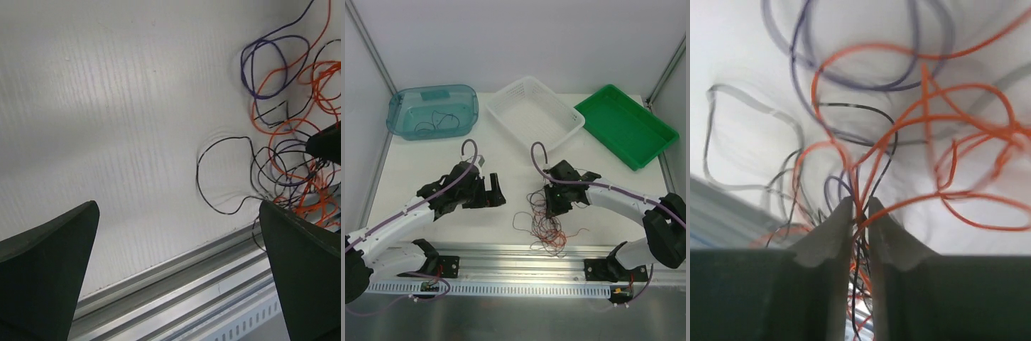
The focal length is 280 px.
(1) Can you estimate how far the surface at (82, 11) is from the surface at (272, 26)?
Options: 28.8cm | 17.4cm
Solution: 17.4cm
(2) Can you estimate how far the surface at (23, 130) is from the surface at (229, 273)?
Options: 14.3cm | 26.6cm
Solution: 26.6cm
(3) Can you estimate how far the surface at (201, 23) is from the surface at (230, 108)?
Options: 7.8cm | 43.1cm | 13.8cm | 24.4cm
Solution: 7.8cm
